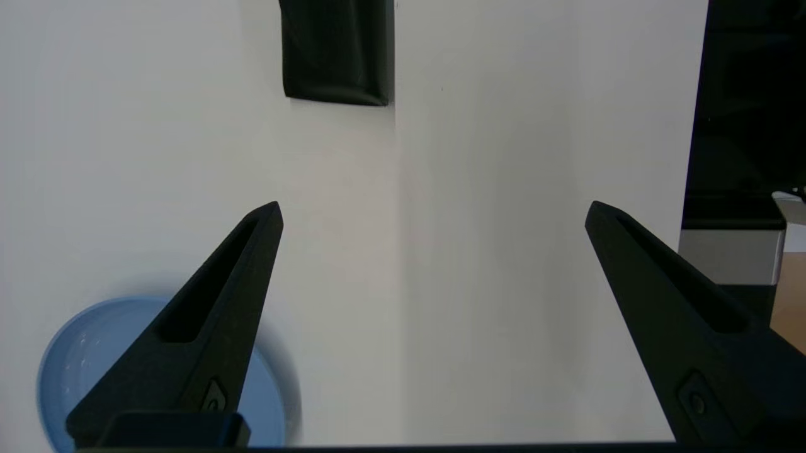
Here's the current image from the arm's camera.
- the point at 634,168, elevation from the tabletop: 0.000 m.
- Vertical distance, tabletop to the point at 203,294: 0.215 m.
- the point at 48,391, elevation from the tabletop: 0.022 m.
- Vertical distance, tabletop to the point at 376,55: 0.037 m.
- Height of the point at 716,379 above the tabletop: 0.224 m.
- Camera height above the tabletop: 0.292 m.
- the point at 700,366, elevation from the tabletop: 0.220 m.
